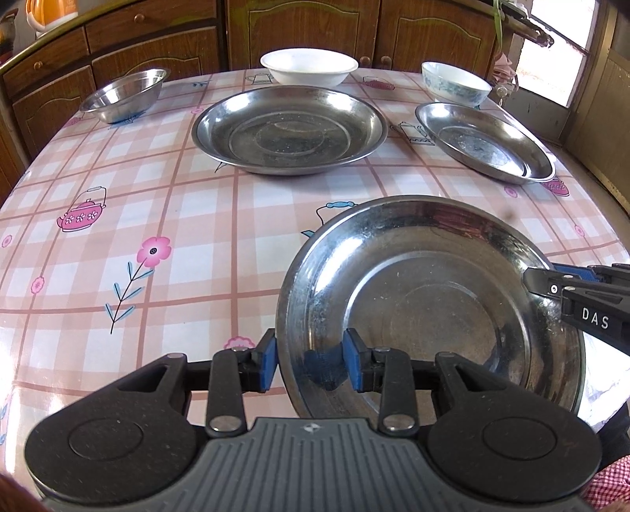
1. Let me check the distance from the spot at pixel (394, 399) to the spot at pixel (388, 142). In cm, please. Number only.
31.9
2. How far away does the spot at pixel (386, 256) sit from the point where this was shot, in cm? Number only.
19.8
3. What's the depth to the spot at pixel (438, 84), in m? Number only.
0.376
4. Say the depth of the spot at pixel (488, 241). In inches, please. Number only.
7.7
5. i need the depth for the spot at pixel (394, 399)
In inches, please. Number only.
2.8
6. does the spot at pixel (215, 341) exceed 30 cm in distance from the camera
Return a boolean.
false
